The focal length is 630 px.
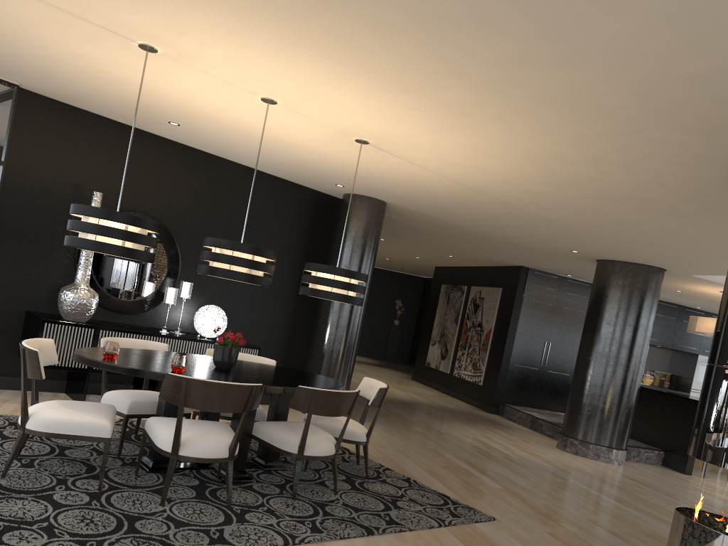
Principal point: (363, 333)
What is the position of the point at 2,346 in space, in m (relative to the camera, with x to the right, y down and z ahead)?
(-3.36, 0.12, 5.82)

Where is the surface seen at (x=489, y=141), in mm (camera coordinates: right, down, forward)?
(888, -1358, 4440)

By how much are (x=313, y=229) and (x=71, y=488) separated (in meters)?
4.82

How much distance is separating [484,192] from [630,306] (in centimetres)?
357

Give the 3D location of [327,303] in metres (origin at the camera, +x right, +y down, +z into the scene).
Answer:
(-0.44, -0.36, 7.63)

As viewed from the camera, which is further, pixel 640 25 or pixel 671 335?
pixel 671 335

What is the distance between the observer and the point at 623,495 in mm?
6665

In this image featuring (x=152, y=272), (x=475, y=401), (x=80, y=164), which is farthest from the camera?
(x=475, y=401)

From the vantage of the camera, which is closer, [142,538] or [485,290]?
[142,538]

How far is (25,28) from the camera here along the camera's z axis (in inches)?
158

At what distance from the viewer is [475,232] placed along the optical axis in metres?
8.59

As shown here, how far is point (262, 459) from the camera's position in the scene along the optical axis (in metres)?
4.95

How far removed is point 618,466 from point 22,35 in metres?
8.11

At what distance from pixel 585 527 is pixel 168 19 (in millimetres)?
4708

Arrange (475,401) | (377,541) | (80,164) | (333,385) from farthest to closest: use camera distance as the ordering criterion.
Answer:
(475,401)
(80,164)
(333,385)
(377,541)

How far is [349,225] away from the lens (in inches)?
297

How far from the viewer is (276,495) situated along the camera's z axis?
14.2 ft

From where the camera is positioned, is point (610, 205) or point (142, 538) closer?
point (142, 538)

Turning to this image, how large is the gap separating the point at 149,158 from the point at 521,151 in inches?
152

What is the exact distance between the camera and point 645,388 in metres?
9.85

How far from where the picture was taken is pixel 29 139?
5.70 metres

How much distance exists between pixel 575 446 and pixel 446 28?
700 cm

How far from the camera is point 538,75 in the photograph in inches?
126
